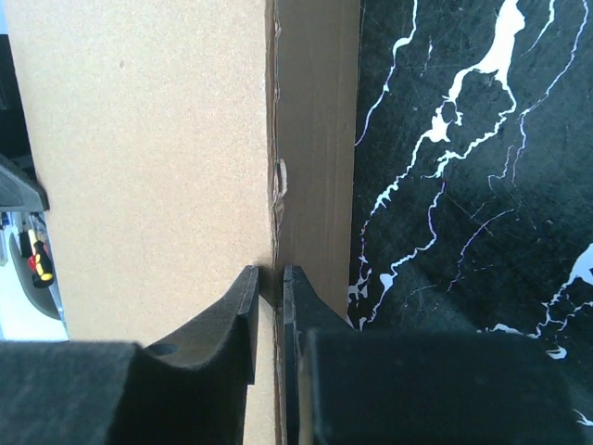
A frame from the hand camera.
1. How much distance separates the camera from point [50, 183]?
251 millimeters
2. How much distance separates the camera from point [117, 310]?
230 millimeters
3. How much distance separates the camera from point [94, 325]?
255 millimeters
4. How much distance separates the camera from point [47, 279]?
865 millimeters
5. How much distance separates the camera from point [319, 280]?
174 millimeters
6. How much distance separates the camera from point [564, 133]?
119 millimeters
